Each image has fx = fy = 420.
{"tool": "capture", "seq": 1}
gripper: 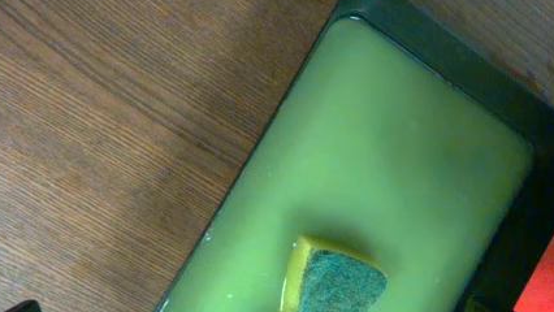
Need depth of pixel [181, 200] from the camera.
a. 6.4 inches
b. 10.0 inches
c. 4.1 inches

b.

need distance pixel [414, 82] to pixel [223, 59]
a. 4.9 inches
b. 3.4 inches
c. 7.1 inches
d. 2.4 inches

a.

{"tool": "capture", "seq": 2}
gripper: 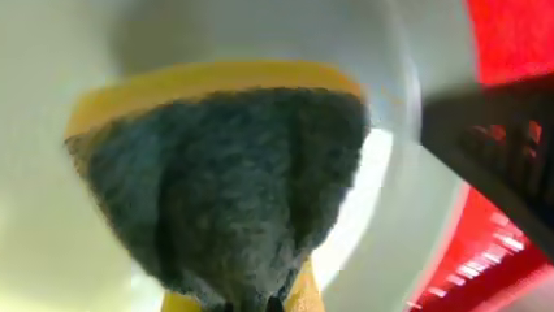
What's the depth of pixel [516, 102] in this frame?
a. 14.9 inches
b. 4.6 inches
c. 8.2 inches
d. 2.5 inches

b.

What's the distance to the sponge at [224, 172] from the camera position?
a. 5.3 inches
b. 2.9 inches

b.

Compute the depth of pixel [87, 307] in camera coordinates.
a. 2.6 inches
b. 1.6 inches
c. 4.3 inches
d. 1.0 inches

c.

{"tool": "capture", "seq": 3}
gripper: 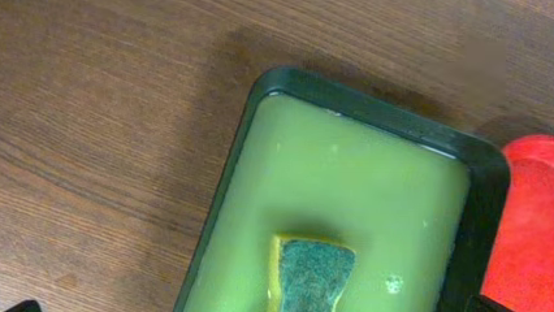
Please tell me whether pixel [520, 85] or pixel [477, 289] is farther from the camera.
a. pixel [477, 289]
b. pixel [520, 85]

b.

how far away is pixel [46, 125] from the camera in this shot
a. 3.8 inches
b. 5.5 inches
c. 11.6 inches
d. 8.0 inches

c.

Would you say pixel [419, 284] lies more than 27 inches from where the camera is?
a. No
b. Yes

a.

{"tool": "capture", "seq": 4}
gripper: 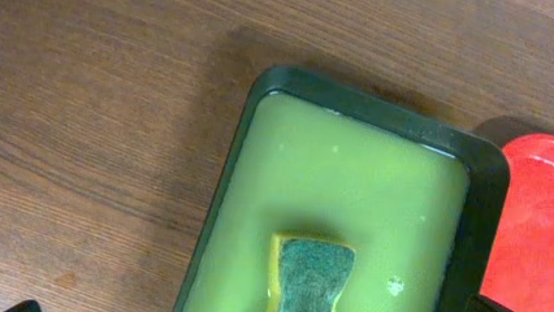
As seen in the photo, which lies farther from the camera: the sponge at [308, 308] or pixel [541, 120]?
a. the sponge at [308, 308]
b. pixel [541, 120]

b.

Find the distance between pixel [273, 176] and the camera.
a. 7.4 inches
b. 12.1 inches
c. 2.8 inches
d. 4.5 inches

b.

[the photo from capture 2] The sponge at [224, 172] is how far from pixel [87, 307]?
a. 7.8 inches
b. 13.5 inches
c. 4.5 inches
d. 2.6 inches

d.

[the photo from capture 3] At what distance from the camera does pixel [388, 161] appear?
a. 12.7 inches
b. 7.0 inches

a.

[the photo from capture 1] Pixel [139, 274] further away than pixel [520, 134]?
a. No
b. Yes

a.

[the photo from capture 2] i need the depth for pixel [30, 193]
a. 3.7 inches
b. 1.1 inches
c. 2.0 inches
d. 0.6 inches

a.

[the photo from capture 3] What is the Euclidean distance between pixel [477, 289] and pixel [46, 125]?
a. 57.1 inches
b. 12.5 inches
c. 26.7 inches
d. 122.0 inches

b.

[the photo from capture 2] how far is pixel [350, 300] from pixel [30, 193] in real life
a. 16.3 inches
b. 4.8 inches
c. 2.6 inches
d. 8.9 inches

b.

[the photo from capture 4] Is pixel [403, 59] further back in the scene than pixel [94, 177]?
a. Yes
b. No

a.

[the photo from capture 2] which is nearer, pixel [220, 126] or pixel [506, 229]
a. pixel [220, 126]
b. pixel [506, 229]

a.

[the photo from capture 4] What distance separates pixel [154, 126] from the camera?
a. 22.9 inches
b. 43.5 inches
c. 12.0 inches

c.

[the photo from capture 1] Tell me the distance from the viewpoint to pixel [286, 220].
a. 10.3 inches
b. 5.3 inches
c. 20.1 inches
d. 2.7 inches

a.

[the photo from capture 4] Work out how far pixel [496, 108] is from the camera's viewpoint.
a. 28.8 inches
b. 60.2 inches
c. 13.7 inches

c.

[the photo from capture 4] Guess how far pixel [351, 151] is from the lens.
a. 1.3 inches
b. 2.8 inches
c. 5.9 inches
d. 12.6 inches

d.

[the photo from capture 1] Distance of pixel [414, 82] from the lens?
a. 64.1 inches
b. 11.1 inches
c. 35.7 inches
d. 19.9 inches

b.

